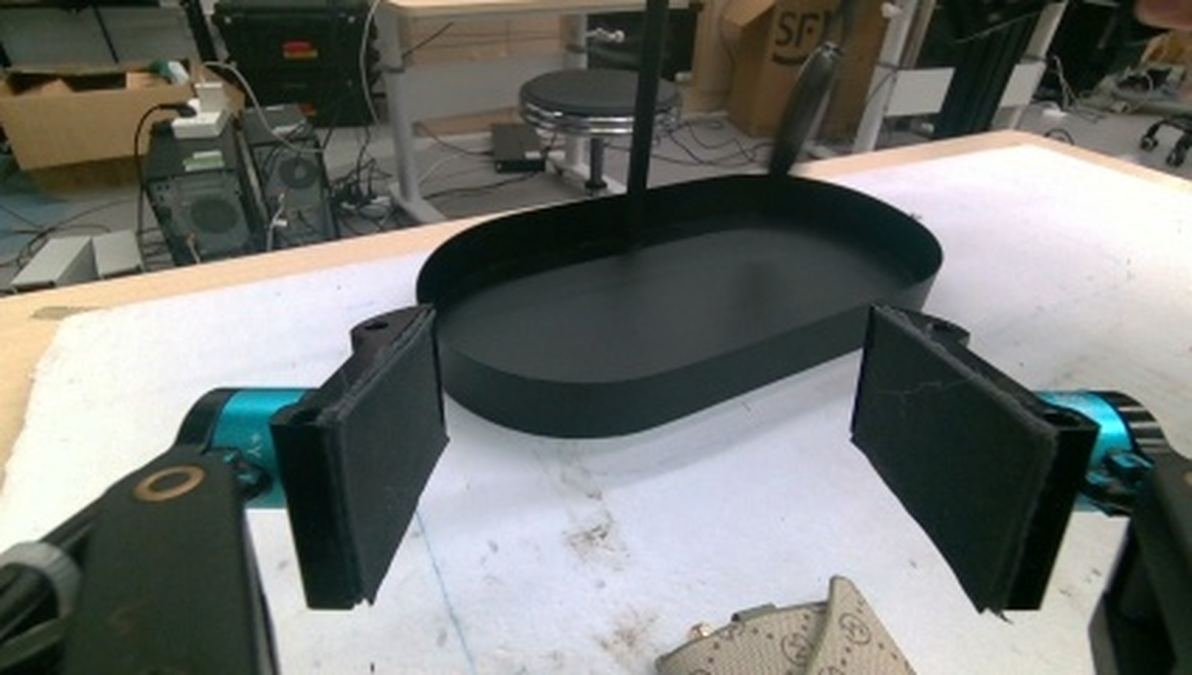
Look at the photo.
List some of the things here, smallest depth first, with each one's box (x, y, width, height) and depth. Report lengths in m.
- black oval tray: [416, 174, 526, 265]; 0.319 m
- white desk: [0, 132, 1192, 543]; 0.398 m
- black round stool: [520, 68, 160, 126]; 1.082 m
- black computer tower: [143, 124, 121, 140]; 1.237 m
- black computer tower: [242, 104, 98, 144]; 1.408 m
- white desk: [377, 0, 267, 222]; 1.705 m
- brown cardboard box: [0, 68, 194, 104]; 2.006 m
- black plastic crate: [214, 3, 154, 67]; 2.305 m
- black plastic crate: [242, 68, 129, 59]; 2.421 m
- brown cardboard box: [723, 0, 163, 138]; 2.514 m

